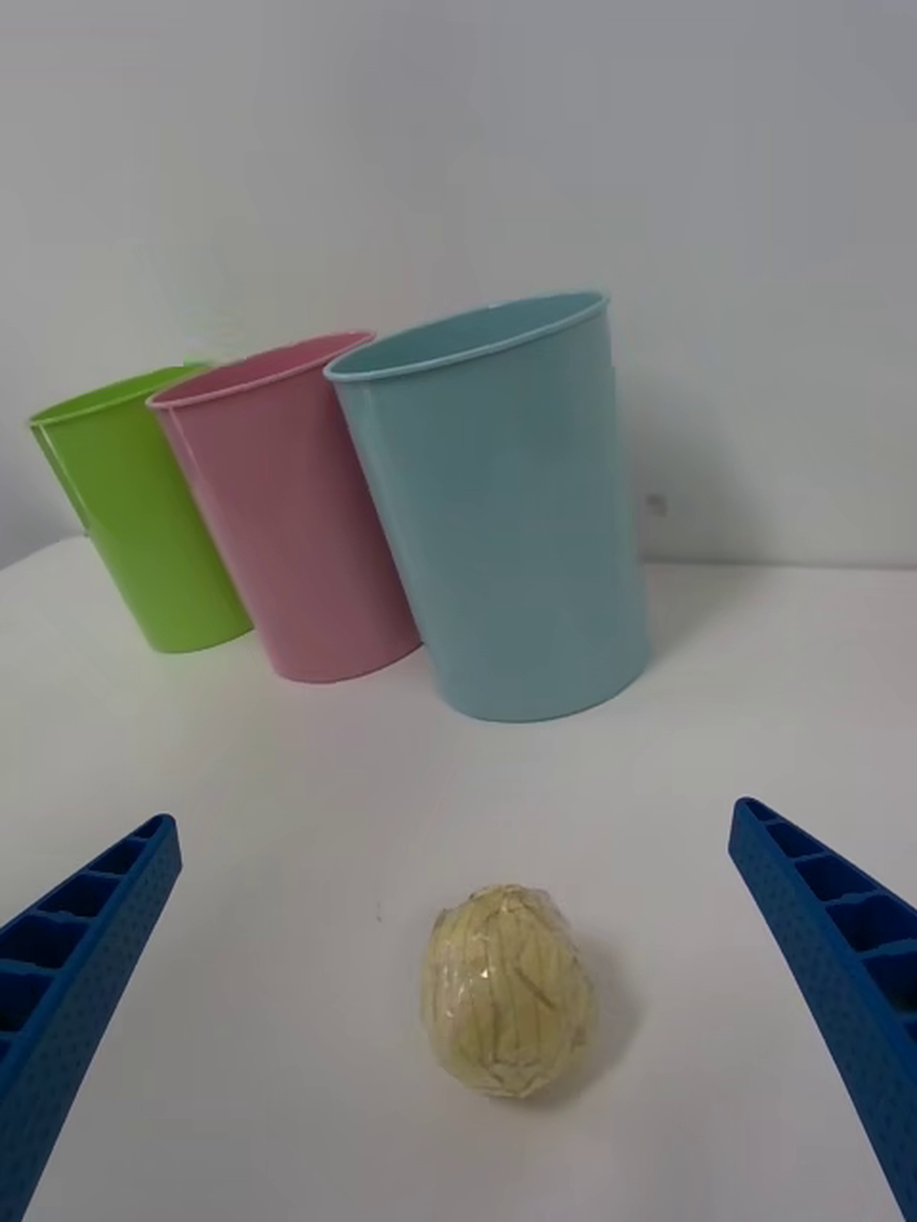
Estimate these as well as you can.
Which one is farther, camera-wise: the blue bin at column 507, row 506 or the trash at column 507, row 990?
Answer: the blue bin
